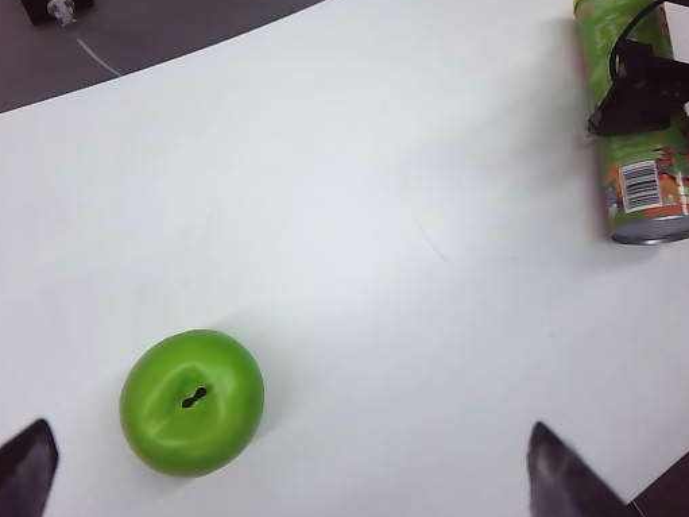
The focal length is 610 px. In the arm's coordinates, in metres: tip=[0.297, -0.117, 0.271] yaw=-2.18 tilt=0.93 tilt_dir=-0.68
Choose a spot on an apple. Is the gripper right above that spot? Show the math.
Apple: at (192, 400)
Where the gripper would land: (280, 468)
Offset right in the image ≈ -0.050 m
Offset up in the image ≈ 0.032 m
Image right, in the arm's axes = (cos(yaw), sin(yaw)) = (cos(-2.18), sin(-2.18)) = (-0.572, -0.820)
Image up, in the arm's axes = (-sin(yaw), cos(yaw)) = (0.820, -0.572)
Move = offset right · image right + offset up · image up = -0.050 · (-0.572, -0.820) + 0.032 · (0.820, -0.572) = (0.055, 0.023) m
Goal = tip + move = (0.297, -0.117) + (0.055, 0.023) = (0.352, -0.094) m
Distance to move = √(0.055² + 0.023²) = 0.060 m
Lined up (within 0.02 m)? 0.060 ≥ 0.02, so no
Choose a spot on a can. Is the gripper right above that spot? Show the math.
Can: at (643, 159)
Where the gripper would land: (280, 468)
Offset right in the image ≈ 0.238 m
Offset up in the image ≈ 0.202 m
Image right, in the arm's axes = (cos(yaw), sin(yaw)) = (cos(-2.18), sin(-2.18)) = (-0.572, -0.820)
Image up, in the arm's axes = (-sin(yaw), cos(yaw)) = (0.820, -0.572)
Move = offset right · image right + offset up · image up = 0.238 · (-0.572, -0.820) + 0.202 · (0.820, -0.572) = (0.030, -0.311) m
Goal = tip + move = (0.297, -0.117) + (0.030, -0.311) = (0.327, -0.428) m
Distance to move = √(0.030² + (-0.311)²) = 0.312 m
Lined up (within 0.02 m)? 0.312 ≥ 0.02, so no
